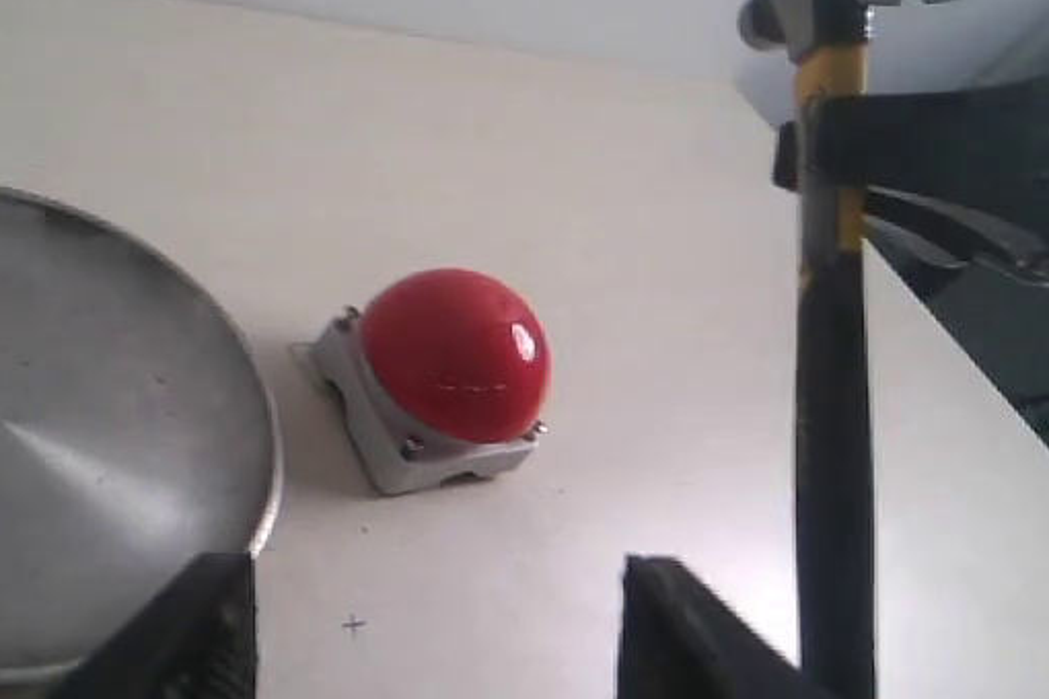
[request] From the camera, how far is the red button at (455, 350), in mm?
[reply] approx. 414mm
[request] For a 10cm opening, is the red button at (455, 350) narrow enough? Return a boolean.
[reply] true
